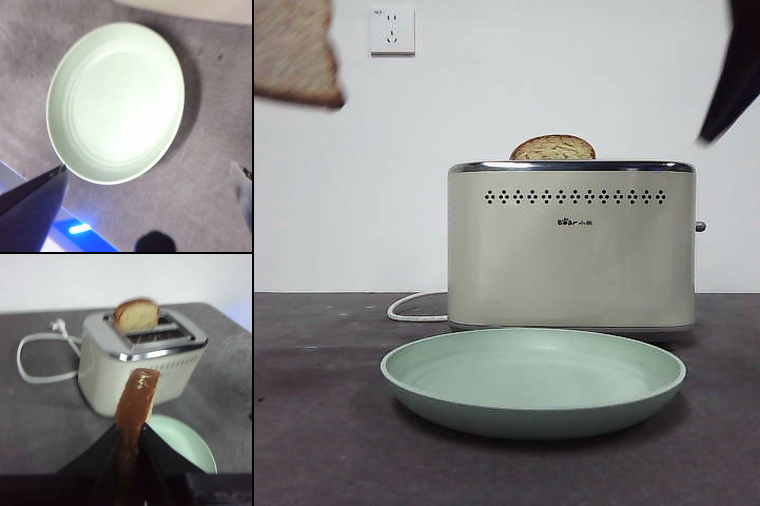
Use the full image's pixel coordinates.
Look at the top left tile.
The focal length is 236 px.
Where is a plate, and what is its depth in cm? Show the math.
Location: (115, 102)
Edge pixels: (115, 23), (115, 183)
Apparent span = 183 − 23 = 160 px
Real span ≈ 19.9 cm
Distance from the camera = focal length × real span ÷ apparent span = 236 × 19.9 ÷ 160 = 29.4 cm
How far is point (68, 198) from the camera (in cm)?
33.2
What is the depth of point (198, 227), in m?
0.254
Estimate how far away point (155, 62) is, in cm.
28.7
